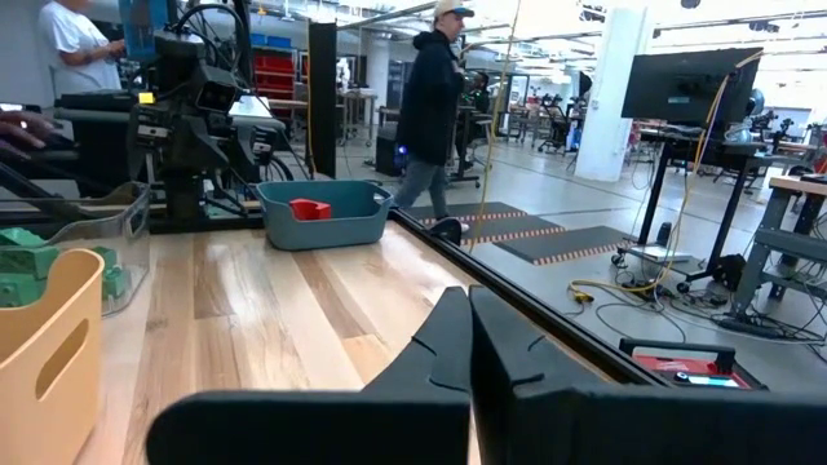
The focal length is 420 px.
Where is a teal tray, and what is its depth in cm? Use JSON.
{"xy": [359, 202], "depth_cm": 79.8}
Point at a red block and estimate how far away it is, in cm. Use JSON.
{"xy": [312, 211], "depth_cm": 67.4}
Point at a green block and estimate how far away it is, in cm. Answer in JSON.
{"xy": [21, 289], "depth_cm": 41.9}
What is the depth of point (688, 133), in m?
2.824
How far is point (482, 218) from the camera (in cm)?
426.7
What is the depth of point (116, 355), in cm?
37.2
